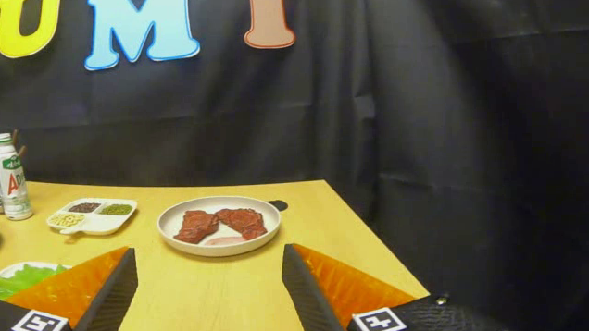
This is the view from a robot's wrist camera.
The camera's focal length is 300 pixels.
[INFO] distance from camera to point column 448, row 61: 58.2 cm
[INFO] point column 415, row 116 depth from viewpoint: 62.5 cm
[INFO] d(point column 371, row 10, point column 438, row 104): 28.0 cm
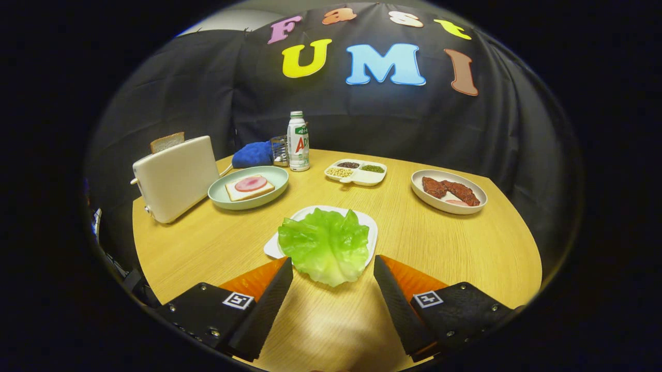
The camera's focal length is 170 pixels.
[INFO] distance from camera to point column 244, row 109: 94.4 cm
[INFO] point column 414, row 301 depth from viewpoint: 6.7 cm
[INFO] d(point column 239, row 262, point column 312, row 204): 19.1 cm
